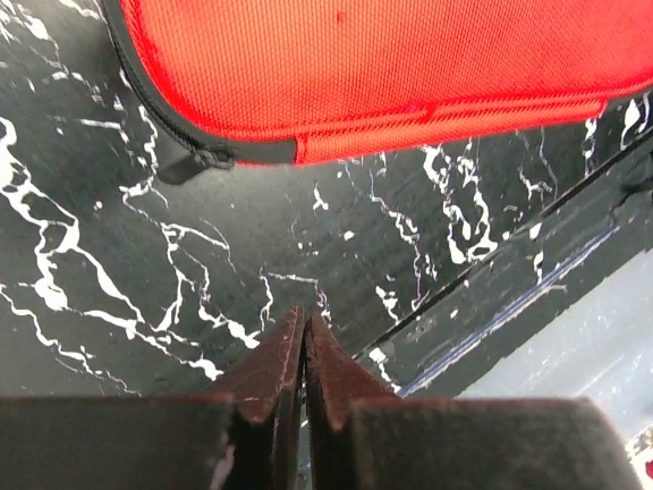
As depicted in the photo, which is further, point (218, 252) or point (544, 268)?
point (544, 268)

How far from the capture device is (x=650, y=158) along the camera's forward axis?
0.40m

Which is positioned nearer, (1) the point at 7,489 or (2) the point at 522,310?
(1) the point at 7,489

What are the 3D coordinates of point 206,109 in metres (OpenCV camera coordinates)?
(-0.038, -0.043, 0.140)

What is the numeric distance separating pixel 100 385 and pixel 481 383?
1.117 ft

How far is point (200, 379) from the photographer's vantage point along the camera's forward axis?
0.976ft

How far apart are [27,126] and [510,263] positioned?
1.149 ft

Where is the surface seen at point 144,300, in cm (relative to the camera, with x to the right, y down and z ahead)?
(-10.7, 3.2, 25.7)

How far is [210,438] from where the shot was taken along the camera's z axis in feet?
0.11

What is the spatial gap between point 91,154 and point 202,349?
140 mm

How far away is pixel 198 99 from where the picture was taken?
0.14 meters

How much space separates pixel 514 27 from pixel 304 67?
0.272 feet

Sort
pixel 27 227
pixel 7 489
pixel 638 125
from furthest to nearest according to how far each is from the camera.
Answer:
pixel 638 125 > pixel 27 227 > pixel 7 489

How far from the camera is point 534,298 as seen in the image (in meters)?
0.41

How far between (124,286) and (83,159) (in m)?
0.07

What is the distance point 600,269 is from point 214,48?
16.95 inches

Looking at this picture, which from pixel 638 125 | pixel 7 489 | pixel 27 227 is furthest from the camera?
pixel 638 125

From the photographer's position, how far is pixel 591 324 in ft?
1.55

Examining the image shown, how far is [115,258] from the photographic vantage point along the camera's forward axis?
0.786 ft

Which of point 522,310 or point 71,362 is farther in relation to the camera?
point 522,310

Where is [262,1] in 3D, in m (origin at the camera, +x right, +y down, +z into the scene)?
(-0.019, -0.072, 0.131)

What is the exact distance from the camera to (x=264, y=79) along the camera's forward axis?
0.467ft

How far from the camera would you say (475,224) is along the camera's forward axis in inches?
13.41
